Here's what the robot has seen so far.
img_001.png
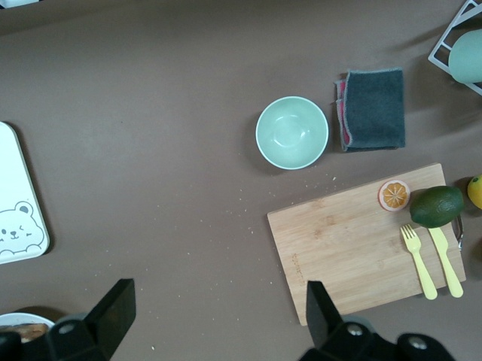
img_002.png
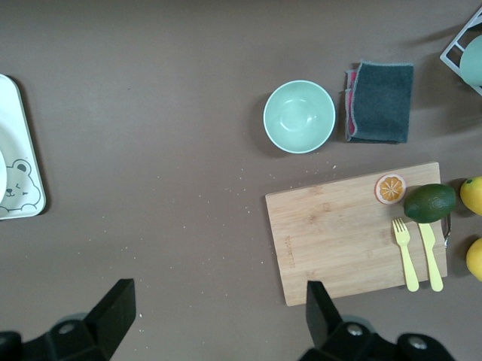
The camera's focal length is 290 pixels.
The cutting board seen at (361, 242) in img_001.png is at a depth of 546 mm.
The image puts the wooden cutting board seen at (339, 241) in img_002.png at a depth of 567 mm.
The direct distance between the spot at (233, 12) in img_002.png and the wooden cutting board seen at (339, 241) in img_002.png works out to 466 mm.
